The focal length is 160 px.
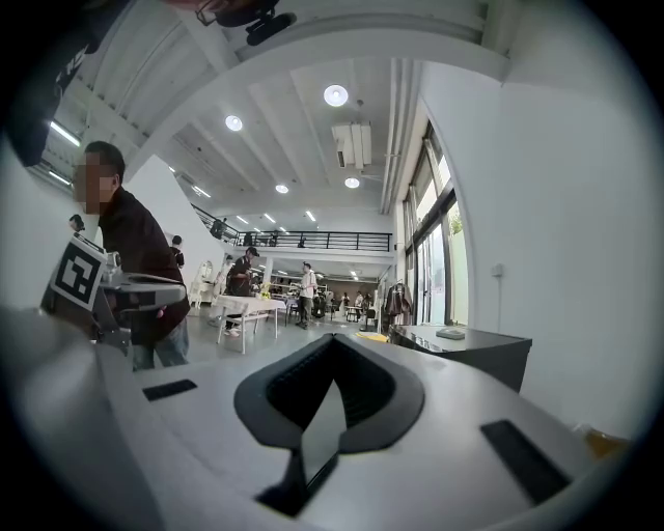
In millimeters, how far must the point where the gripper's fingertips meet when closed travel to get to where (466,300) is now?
2310

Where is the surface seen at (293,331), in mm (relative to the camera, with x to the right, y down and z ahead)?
(-1059, 1830, 3573)

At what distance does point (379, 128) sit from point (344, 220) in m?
3.697

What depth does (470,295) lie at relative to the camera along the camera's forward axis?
3.748ft

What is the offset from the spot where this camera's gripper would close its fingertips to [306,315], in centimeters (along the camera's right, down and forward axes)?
(-84.9, 165.1, 424.0)

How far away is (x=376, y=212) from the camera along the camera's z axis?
6440 mm

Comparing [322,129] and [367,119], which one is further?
[322,129]

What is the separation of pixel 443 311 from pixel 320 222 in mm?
5622

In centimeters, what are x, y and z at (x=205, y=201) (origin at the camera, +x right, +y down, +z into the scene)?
(-685.5, -294.1, 657.9)

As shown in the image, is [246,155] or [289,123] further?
[246,155]

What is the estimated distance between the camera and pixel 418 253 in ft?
12.486

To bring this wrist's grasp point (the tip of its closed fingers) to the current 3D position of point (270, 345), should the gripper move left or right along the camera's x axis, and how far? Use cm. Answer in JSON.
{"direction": "left", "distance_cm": 112.1}

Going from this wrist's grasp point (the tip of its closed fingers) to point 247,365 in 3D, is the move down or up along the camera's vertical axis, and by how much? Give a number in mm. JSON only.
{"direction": "down", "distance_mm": 1268}

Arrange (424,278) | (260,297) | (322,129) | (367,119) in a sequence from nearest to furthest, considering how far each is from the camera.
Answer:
(260,297) < (424,278) < (367,119) < (322,129)

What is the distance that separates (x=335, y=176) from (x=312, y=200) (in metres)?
1.370

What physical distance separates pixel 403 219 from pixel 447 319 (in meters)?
4.146

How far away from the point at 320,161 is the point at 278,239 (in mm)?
3628

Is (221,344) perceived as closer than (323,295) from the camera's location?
Yes

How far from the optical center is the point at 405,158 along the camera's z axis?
12.056ft

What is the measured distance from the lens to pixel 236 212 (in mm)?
6507

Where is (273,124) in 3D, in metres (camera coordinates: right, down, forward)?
(-1.957, -4.147, 3.819)

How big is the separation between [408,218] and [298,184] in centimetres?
482.3

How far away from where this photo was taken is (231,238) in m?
6.442

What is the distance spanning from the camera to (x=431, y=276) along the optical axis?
9.318 ft

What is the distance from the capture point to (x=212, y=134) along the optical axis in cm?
385.2

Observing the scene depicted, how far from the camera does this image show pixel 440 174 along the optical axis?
2.486 meters

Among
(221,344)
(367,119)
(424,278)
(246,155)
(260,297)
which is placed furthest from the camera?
(246,155)
